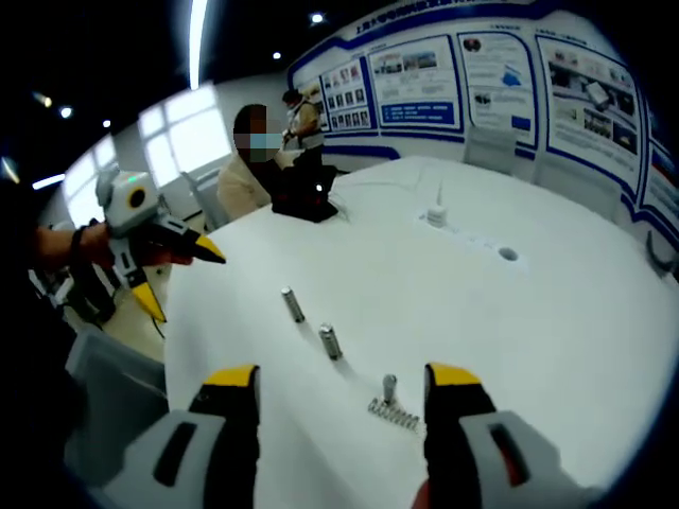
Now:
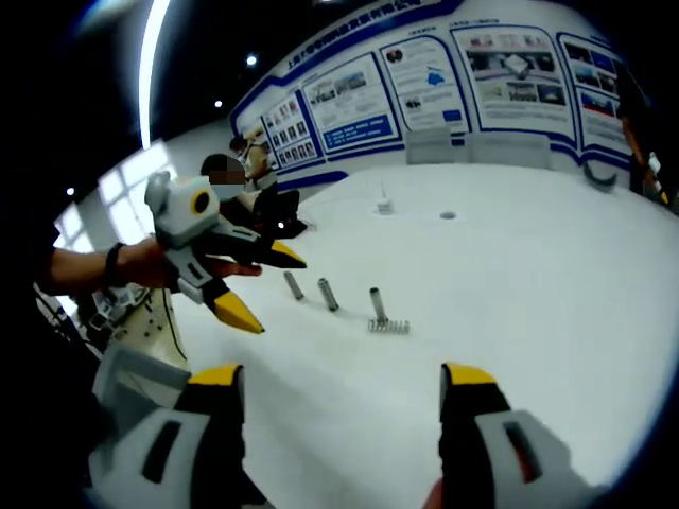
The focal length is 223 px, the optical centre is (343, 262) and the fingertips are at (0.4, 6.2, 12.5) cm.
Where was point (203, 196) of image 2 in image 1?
[138, 193]
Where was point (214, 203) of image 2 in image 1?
[151, 198]
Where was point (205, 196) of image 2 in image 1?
[140, 193]
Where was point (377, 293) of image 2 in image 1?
[394, 382]
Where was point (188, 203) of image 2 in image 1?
[126, 198]
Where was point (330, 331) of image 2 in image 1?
[325, 387]
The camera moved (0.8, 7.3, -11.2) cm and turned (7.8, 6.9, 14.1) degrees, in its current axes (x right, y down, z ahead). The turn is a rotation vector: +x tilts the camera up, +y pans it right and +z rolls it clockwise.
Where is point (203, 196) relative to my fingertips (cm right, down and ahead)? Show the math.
In image 1: (138, 193)
Lens distortion: too large to triangulate
Depth: about 18.8 cm
Right of the camera: about -14.3 cm
Down from the camera: about -6.7 cm
From the fingertips = (right, down, depth) - fingertips = (-14.3, -6.7, 18.8) - (0.4, 6.2, 12.5) = (-14.7, -12.9, 6.3) cm
Would closing now pinch that exact spot? no
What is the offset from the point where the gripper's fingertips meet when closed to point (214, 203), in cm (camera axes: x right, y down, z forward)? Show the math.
In image 1: (151, 198)
Lens distortion: too large to triangulate
Depth: about 21.5 cm
Right of the camera: about -14.4 cm
Down from the camera: about -6.7 cm
From the fingertips = (right, down, depth) - fingertips = (-14.4, -6.7, 21.5) - (0.4, 6.2, 12.5) = (-14.8, -12.9, 9.0) cm
Would closing now pinch that exact spot? no
